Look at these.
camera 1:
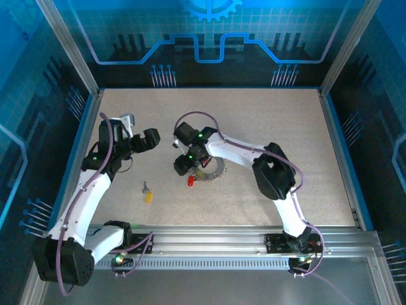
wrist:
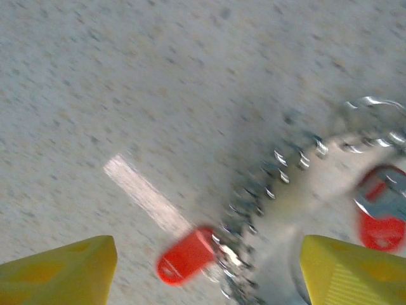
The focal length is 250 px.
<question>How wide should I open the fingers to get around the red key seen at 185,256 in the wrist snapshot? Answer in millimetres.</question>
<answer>23 millimetres.</answer>
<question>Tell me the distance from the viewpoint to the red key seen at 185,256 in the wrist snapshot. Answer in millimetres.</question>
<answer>152 millimetres.</answer>
